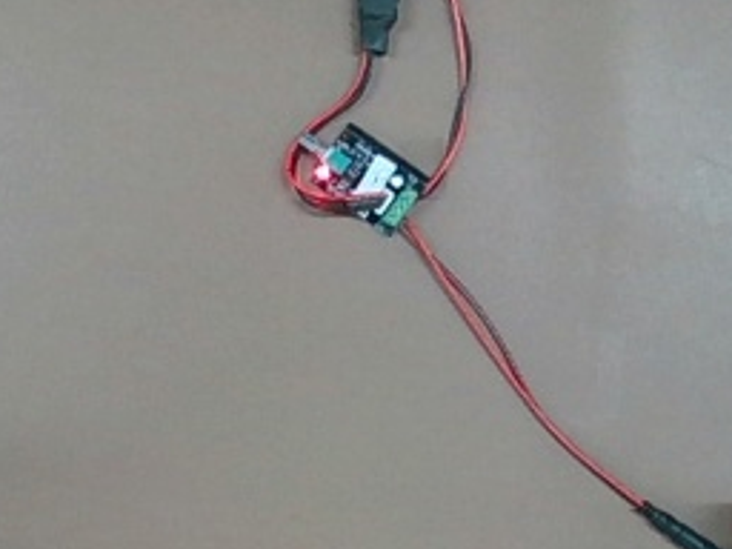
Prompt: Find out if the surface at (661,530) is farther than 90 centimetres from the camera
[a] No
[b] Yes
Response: [a] No

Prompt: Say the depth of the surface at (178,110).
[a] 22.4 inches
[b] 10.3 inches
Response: [a] 22.4 inches

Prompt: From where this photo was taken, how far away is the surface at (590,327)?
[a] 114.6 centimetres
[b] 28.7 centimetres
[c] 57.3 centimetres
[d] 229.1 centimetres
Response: [c] 57.3 centimetres

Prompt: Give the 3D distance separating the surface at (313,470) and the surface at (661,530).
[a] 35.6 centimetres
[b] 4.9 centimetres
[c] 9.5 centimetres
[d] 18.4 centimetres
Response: [d] 18.4 centimetres

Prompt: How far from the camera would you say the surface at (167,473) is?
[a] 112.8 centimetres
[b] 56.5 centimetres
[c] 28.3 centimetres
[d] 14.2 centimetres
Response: [b] 56.5 centimetres

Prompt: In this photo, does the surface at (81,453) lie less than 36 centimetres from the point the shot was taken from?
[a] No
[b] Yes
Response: [a] No

